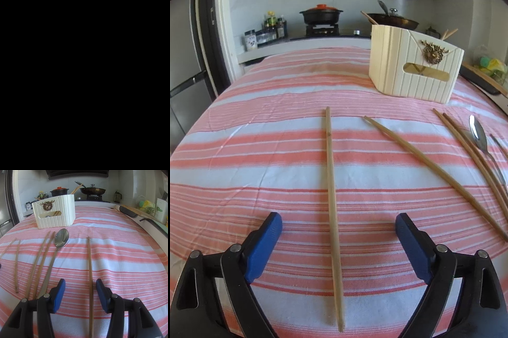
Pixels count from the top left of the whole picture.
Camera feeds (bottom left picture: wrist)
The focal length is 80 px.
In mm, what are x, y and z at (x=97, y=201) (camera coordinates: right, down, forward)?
(135, -508, 640)

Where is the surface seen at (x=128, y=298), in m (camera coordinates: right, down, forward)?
(0.071, 0.068, 0.097)

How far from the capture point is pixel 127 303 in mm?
59

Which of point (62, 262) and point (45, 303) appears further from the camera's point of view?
point (62, 262)

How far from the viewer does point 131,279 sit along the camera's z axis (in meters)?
0.124

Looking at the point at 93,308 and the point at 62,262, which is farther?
the point at 62,262

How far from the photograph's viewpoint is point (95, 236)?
23.0 centimetres

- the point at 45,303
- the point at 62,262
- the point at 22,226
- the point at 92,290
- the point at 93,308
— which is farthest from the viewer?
the point at 22,226

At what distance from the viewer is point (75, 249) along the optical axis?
186 millimetres

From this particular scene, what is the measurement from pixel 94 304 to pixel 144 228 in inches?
15.17

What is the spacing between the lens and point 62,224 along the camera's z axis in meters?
0.280

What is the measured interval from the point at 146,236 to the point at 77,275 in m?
0.323

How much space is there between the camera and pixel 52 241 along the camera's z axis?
0.211 meters

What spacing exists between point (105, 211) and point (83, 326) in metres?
0.600

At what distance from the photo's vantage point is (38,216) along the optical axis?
0.831 ft

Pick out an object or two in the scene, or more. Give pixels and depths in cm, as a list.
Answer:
- cream utensil holder (56, 212): 24.8 cm
- striped cloth (120, 254): 17.2 cm

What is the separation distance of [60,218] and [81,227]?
0.275ft

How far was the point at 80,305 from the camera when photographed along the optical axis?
0.094 m
